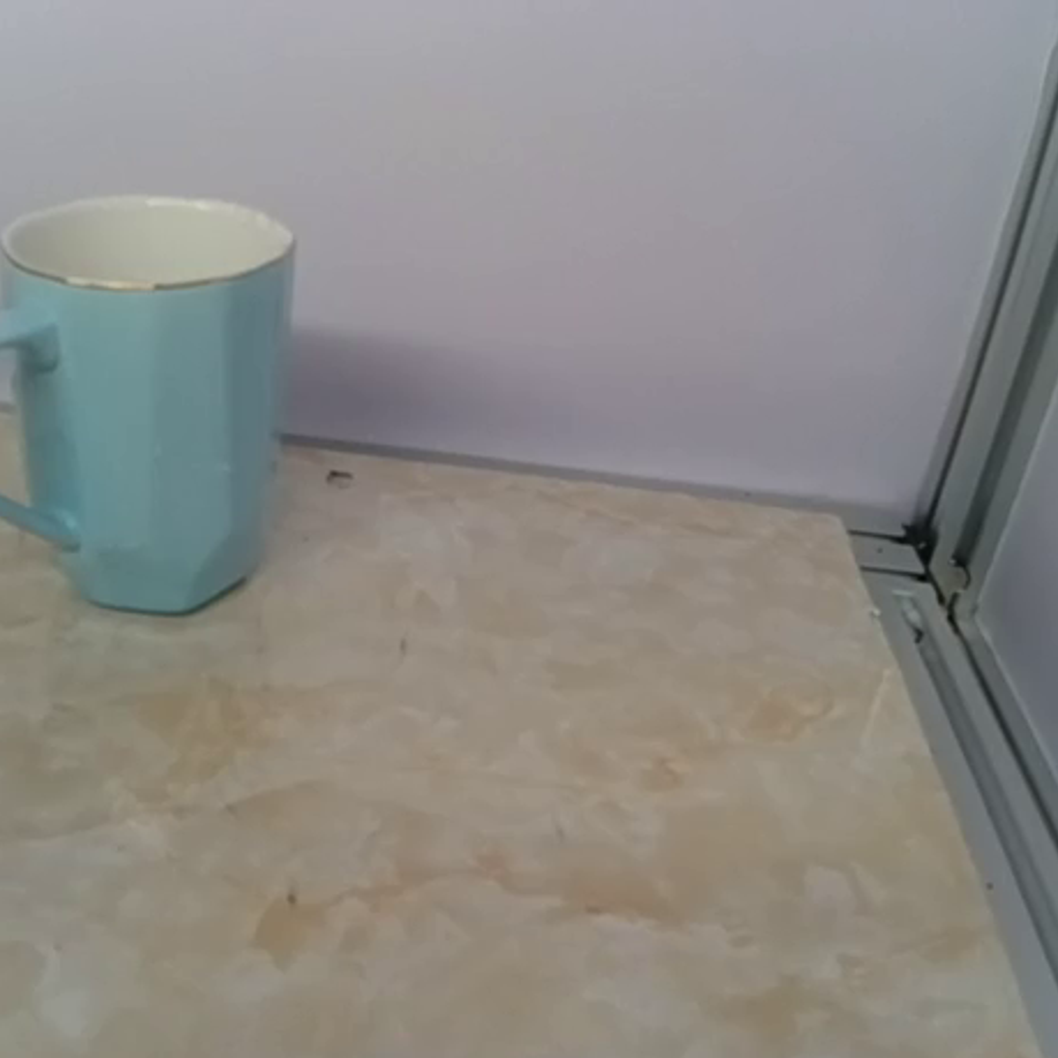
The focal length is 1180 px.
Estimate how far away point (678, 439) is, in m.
0.490
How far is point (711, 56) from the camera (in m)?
0.412
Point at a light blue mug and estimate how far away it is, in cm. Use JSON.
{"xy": [139, 402], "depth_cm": 29.9}
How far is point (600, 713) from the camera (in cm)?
34.1
